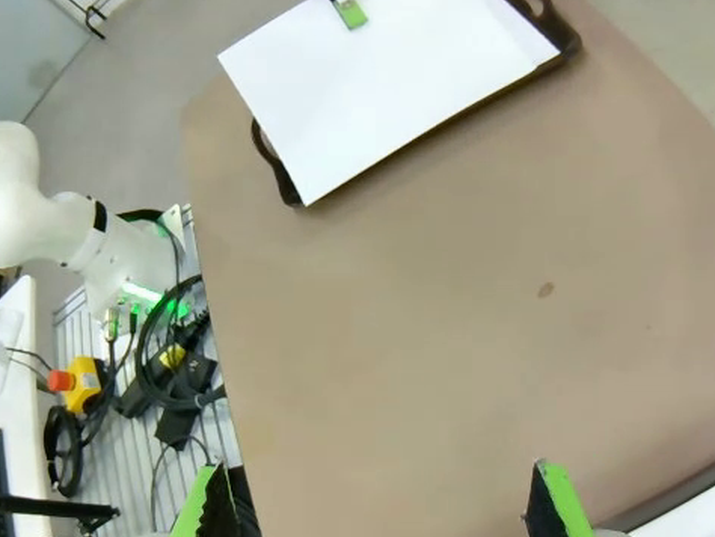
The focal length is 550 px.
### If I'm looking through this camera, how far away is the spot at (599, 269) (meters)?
0.456 meters

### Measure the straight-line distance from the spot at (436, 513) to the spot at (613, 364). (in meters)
0.200 meters

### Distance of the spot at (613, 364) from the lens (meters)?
0.419 meters

